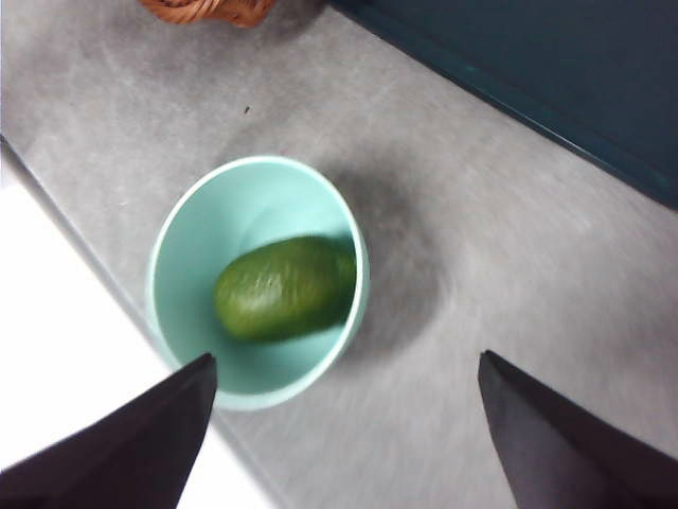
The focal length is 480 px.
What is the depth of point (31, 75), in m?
0.41
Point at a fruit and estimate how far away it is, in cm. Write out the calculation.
Pixel: (286, 288)
Edge pixels: (276, 242), (296, 336)
Size in the image = sqrt((296 - 276)**2 + (336 - 242)**2) = 96 px
Physical size ~ 4.9 cm
Depth = focal length * physical size / size in the image = 480 * 4.9 / 96 = 24.5 cm
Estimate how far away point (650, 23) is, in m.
0.23
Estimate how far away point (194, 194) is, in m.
0.25
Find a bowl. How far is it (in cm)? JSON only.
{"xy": [186, 239], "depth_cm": 26.3}
